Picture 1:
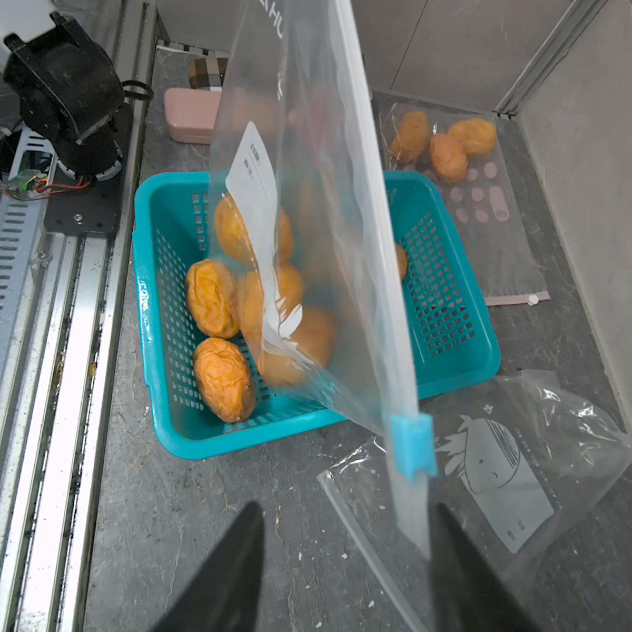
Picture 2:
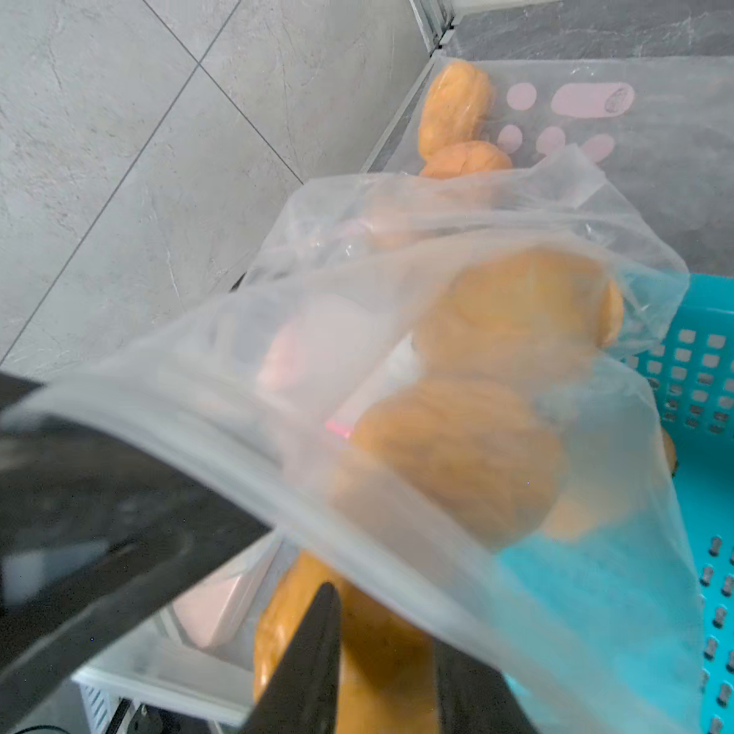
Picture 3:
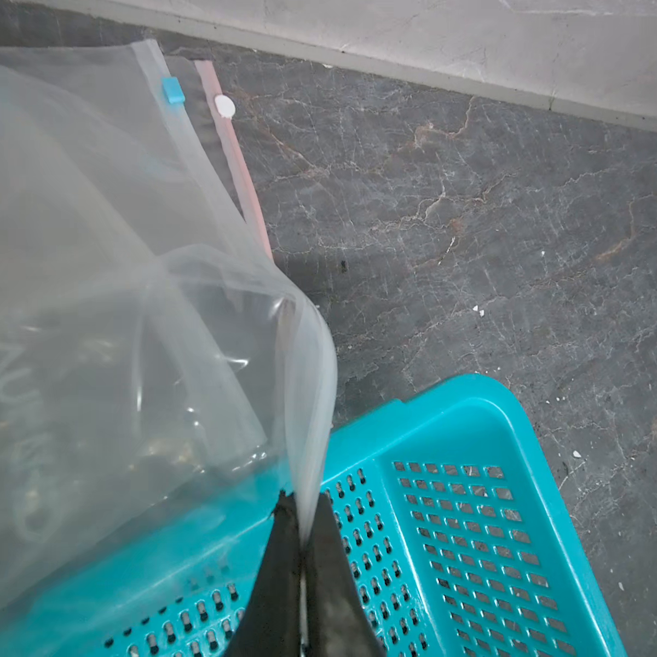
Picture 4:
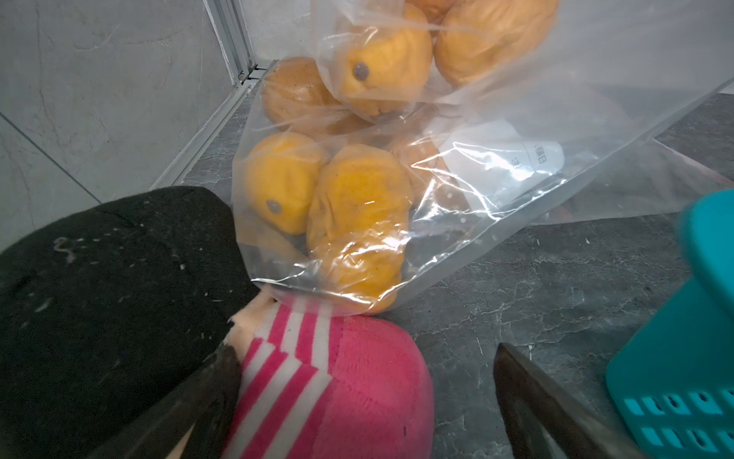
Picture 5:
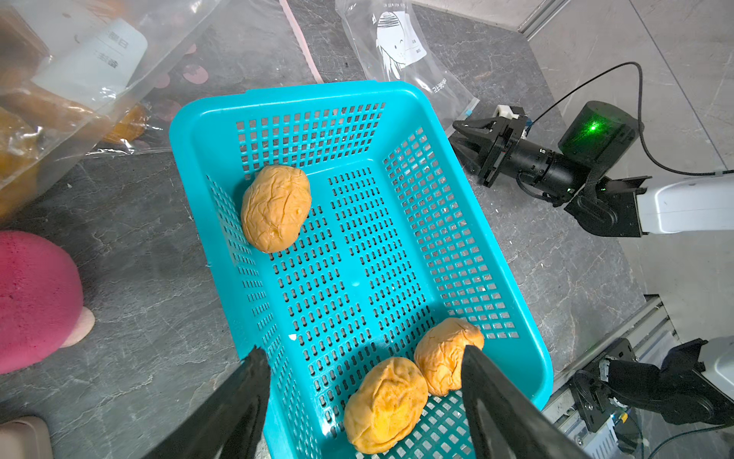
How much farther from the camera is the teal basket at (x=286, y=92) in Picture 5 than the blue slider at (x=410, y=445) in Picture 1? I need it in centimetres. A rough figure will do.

16 centimetres

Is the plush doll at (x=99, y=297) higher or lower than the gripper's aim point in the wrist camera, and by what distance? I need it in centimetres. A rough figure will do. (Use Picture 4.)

up: 4 centimetres

